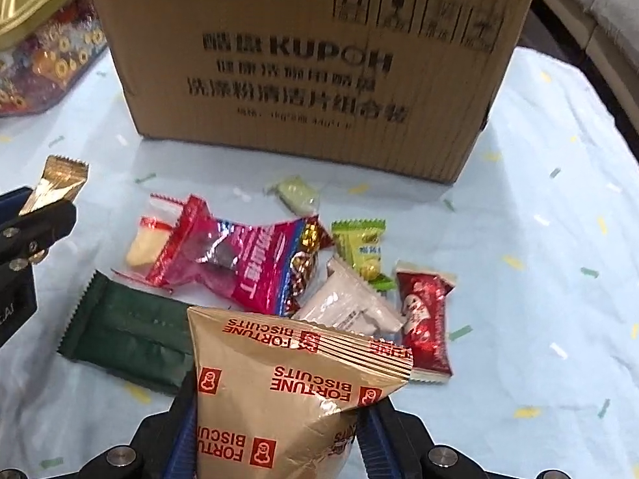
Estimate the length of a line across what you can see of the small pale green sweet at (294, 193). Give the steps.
True size ~ 3.1 cm
Edges: (279, 181), (318, 213)
Size in the image = sqrt((318 - 279)**2 + (213 - 181)**2) = 50 px
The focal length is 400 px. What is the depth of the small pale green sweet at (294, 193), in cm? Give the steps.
Depth = focal length * true size / size in the image = 400 * 3.1 / 50 = 24.8 cm
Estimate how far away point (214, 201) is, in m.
0.250
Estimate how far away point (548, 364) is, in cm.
19.2
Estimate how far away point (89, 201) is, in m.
0.254
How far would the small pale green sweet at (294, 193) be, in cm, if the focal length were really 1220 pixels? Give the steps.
Depth = focal length * true size / size in the image = 1220 * 3.1 / 50 = 75.6 cm
